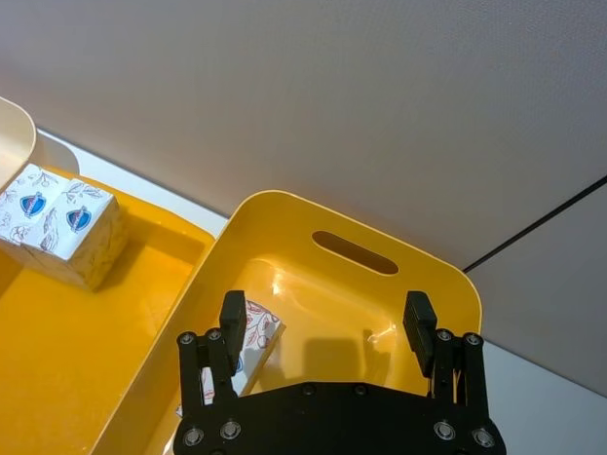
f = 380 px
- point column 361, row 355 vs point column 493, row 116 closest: point column 493, row 116
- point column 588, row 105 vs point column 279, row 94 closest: point column 588, row 105
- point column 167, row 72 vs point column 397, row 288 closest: point column 167, row 72
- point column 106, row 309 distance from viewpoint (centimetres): 35.0
